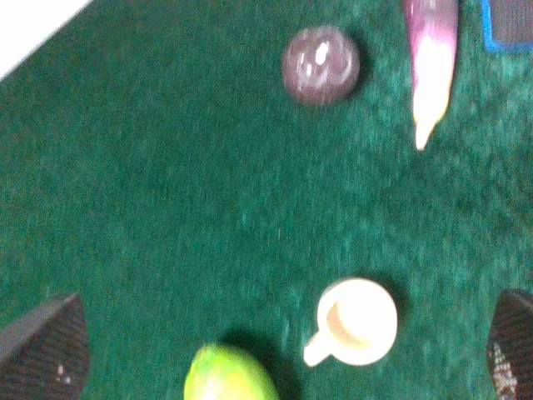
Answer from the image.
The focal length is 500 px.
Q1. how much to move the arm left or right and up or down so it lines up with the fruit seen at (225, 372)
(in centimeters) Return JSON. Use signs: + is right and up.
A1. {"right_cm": -3, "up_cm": -17}

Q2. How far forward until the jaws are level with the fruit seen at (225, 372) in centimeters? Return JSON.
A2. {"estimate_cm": 17}

